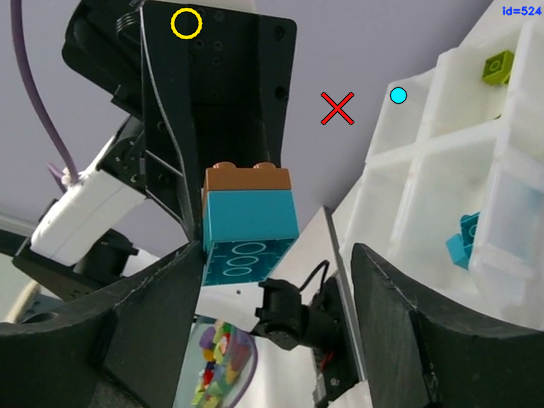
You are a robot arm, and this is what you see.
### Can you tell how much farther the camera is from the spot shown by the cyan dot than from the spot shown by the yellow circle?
38.9 cm

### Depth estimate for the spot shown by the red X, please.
69.9 cm

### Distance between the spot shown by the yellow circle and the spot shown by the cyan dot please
46.4 cm

